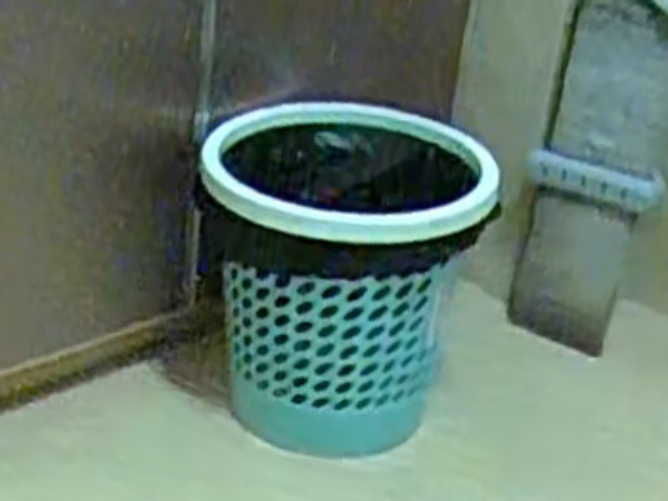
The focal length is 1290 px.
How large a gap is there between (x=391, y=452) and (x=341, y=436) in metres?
0.05

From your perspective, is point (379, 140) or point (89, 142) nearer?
point (89, 142)

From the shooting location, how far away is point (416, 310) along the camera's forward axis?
113.8 cm

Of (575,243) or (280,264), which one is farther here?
(575,243)

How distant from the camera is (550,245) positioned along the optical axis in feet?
4.67

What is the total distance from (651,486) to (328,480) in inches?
13.38

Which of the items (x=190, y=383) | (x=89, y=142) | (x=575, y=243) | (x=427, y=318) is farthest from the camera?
(x=575, y=243)

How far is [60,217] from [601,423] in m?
0.58

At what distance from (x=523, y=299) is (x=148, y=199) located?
0.56 m

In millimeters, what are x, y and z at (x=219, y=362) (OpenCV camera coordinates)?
(-110, 108, 1240)

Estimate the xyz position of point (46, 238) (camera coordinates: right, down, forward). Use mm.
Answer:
(-271, -12, 1203)

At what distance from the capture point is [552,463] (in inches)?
51.39

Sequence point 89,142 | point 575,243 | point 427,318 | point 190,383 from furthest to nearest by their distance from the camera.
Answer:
point 575,243, point 190,383, point 427,318, point 89,142

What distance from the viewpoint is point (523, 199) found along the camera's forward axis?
4.466 feet

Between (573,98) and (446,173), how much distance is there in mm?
149

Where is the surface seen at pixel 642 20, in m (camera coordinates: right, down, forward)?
(0.295, -0.222, 1.292)

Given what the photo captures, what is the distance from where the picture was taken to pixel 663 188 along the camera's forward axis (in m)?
1.41

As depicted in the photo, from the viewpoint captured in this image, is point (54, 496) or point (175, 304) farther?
point (175, 304)

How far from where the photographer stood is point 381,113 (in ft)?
4.11

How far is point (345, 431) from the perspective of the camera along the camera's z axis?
4.008ft

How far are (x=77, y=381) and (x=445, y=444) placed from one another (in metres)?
0.36

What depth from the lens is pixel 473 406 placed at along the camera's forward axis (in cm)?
126.8

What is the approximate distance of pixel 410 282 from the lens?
1117 millimetres
